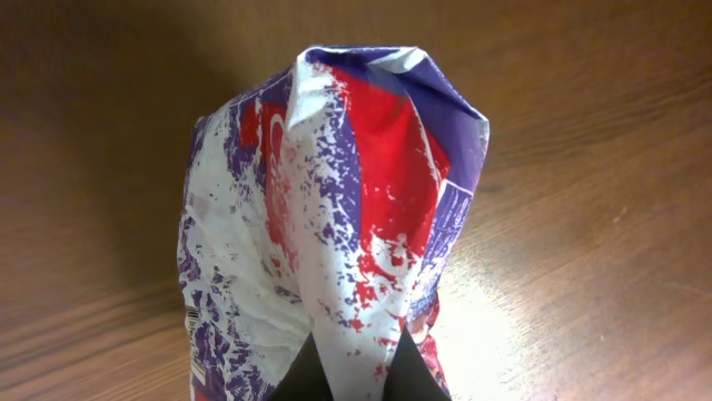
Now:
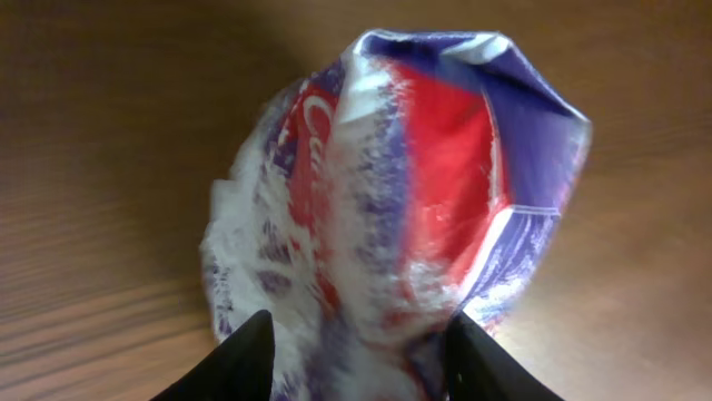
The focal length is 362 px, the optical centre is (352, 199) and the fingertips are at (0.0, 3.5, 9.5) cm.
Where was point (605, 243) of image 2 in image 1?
[545, 224]
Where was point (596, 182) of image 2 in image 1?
[532, 169]
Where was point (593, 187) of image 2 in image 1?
[529, 174]
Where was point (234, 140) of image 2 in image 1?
[185, 155]
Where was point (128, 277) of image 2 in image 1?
[100, 287]
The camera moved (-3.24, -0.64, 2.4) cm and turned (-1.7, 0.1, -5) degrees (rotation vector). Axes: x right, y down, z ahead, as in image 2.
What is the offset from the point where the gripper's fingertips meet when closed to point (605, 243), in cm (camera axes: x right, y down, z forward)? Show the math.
Same point in image 1: (545, 224)
Lens distortion: small
Corrected for the turn = (545, 224) rotated by (1.7, -0.1, 5) degrees = (541, 230)
Shift in x = 541 - 605 = -64 px
Pixels from centre = 541 - 352 = 189 px
Depth = (focal length · move right - pixels from centre · move ahead) / shift = (362 · (-3.24) - 189 · 2.4) / (-64) = (-1172.88 - 453.6) / (-64) = -1626.48 / (-64) = 25.4 cm
Right of the camera ≈ 18.0 cm
Down from the camera ≈ 3.1 cm
Offset = (right, down, depth) - fingertips = (18.0, 3.1, 25.4) - (0.0, 3.5, 9.5) = (18.0, -0.4, 15.9) cm
Between the fingers? no
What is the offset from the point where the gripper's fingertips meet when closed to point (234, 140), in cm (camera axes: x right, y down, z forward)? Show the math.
Same point in image 1: (185, 155)
Lens distortion: small
Corrected for the turn = (185, 155) rotated by (1.7, -0.1, 5) degrees = (188, 130)
Shift in x = 188 - 234 = -46 px
Pixels from centre = 188 - 352 = -164 px
Depth = (focal length · move right - pixels from centre · move ahead) / shift = (362 · (-3.24) - (-164) · 2.4) / (-46) = (-1172.88 - (-393.6)) / (-46) = -779.28 / (-46) = 16.9 cm
Right of the camera = (x - centre x) · depth / focal length = (234 - 352) · 16.9 / 362 = -5.5 cm
Down from the camera = (y - centre y) · depth / focal length = (140 - 199) · 16.9 / 362 = -2.8 cm
Offset = (right, down, depth) - fingertips = (-5.5, -2.8, 16.9) - (0.0, 3.5, 9.5) = (-5.5, -6.3, 7.4) cm
Between the fingers? no
